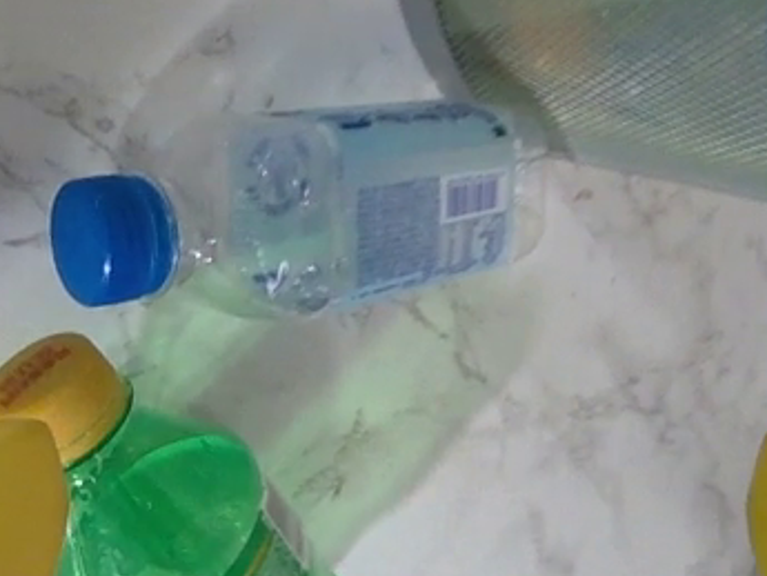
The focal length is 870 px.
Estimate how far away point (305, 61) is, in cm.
29.2
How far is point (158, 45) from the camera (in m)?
0.251
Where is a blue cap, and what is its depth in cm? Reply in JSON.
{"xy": [112, 221], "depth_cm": 20.5}
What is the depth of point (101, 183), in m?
0.211
